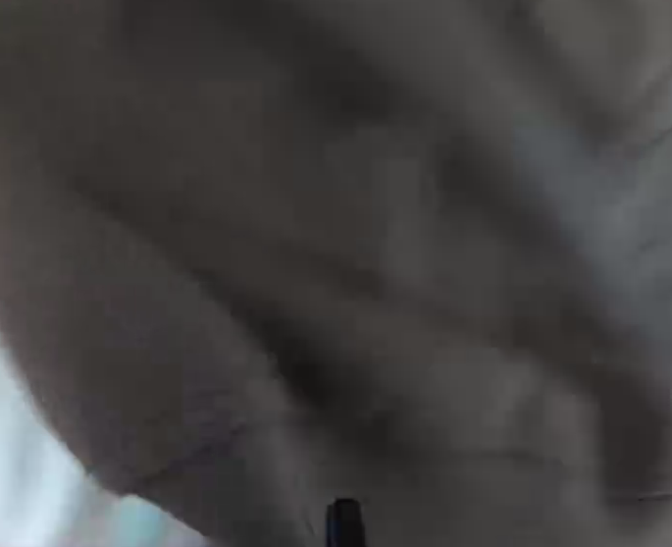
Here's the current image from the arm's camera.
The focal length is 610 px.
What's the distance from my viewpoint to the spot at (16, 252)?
5.3in
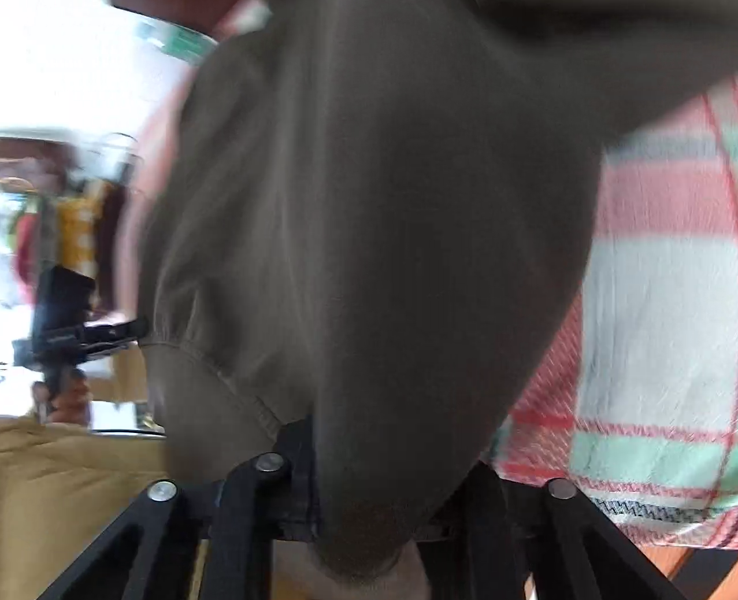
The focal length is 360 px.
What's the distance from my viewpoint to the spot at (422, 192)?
3.2in
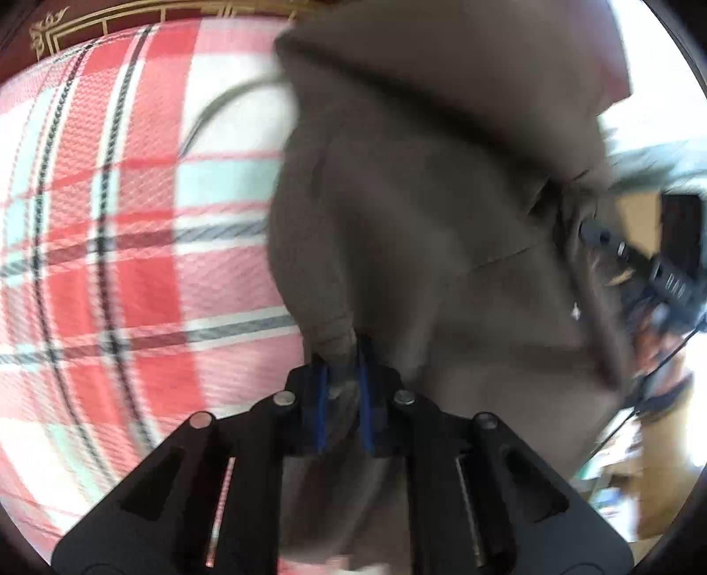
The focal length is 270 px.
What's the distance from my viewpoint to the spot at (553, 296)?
6.2in
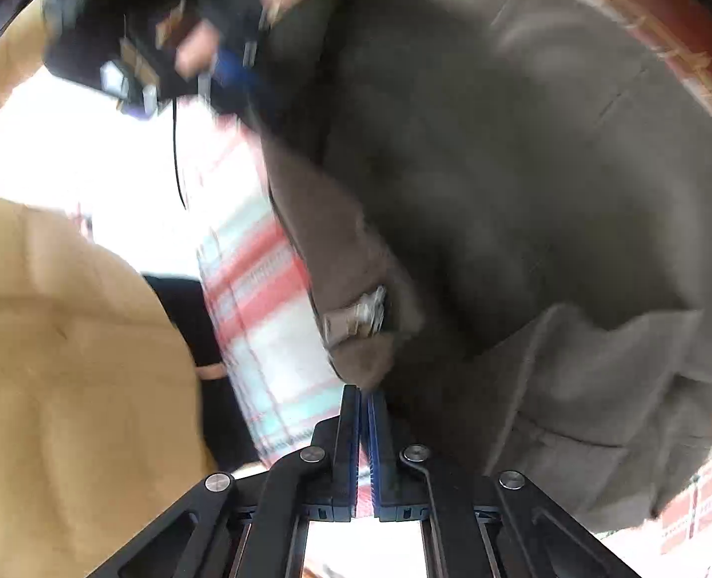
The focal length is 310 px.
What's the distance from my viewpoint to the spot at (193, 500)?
2.0in
